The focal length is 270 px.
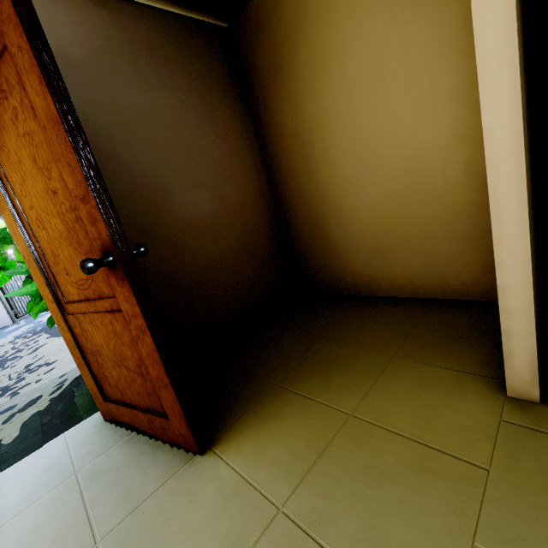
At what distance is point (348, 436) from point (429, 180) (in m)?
1.72

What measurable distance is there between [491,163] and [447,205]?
1.07 m

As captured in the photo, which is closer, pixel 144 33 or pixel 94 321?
pixel 94 321

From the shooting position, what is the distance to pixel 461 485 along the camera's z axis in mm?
900

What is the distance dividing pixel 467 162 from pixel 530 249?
1.06 m

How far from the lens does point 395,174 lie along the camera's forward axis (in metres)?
2.06

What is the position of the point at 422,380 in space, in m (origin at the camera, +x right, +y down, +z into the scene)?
(0.75, 0.54, 1.38)

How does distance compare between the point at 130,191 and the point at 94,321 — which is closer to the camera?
the point at 94,321

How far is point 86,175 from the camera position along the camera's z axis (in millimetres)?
1022

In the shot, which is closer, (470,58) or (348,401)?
(348,401)

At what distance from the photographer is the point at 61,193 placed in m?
1.20

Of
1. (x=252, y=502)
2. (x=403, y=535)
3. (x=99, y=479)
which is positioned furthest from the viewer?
(x=99, y=479)

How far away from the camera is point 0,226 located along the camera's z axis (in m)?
2.64

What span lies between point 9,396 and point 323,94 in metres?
5.05

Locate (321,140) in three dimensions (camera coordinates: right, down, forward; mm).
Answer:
(411, -1151, 2369)

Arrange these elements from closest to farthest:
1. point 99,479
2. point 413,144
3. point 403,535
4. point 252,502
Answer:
point 403,535 < point 252,502 < point 99,479 < point 413,144

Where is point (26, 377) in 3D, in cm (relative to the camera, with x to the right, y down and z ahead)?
(-369, 154, 408)

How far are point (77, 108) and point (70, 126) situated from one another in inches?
44.7

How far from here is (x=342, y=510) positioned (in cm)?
92

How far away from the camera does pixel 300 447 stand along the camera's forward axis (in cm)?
121

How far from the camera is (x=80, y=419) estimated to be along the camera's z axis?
1.91 metres

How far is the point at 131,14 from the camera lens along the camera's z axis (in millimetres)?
2051

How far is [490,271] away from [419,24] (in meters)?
1.62
